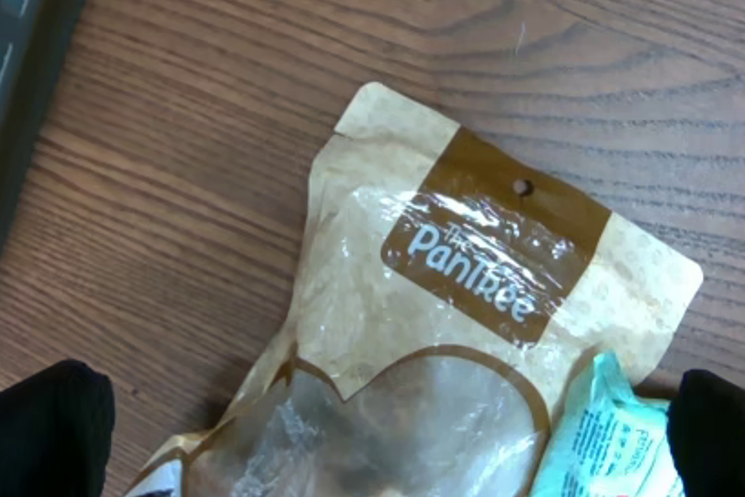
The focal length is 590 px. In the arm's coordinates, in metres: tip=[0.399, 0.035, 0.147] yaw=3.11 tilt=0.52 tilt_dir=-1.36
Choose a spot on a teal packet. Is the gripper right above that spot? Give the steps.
Teal packet: pixel (607, 466)
Where the gripper would land: (427, 292)
Gap right in the image ≈ 0.064 m
Gap up in the image ≈ -0.058 m
Image right, in the arm's axes = (cos(yaw), sin(yaw)) = (cos(3.11), sin(3.11)) = (-1.000, 0.032)
Image up, in the arm's axes = (-sin(yaw), cos(yaw)) = (-0.032, -1.000)
Move = gap right × image right + gap up × image up = 0.064 × (-1.000, 0.032) + (-0.058) × (-0.032, -1.000) = (-0.062, 0.060) m
Goal = tip + move = (0.399, 0.035) + (-0.062, 0.060) = (0.337, 0.095) m
Length of the move = √((-0.062)² + 0.060²) = 0.086 m
Lined up (within 0.02 m)? 0.086 ≥ 0.02, so no
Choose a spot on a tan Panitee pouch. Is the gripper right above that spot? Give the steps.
Tan Panitee pouch: pixel (478, 277)
Where the gripper would land: (427, 292)
Gap right in the image ≈ 0.019 m
Gap up in the image ≈ 0.006 m
Image right, in the arm's axes = (cos(yaw), sin(yaw)) = (cos(3.11), sin(3.11)) = (-1.000, 0.032)
Image up, in the arm's axes = (-sin(yaw), cos(yaw)) = (-0.032, -1.000)
Move = gap right × image right + gap up × image up = 0.019 × (-1.000, 0.032) + 0.006 × (-0.032, -1.000) = (-0.019, -0.005) m
Goal = tip + move = (0.399, 0.035) + (-0.019, -0.005) = (0.380, 0.030) m
Length of the move = √((-0.019)² + (-0.005)²) = 0.01965 m
Lined up (within 0.02 m)? 0.01965 < 0.02, so yes
